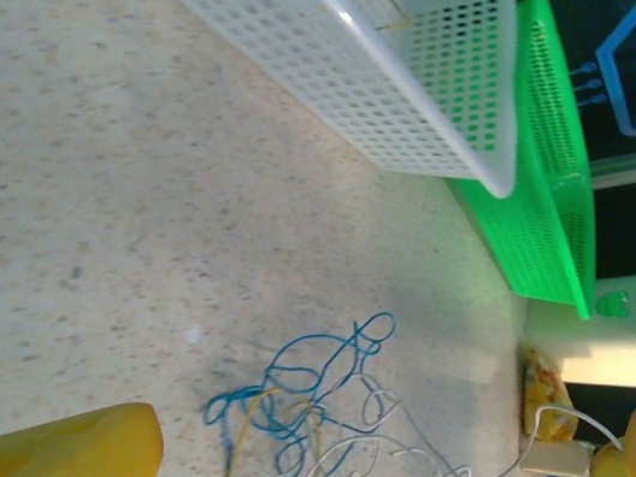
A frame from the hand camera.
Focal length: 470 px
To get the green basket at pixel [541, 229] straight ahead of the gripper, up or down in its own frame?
down
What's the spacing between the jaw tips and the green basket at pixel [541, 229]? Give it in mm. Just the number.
433
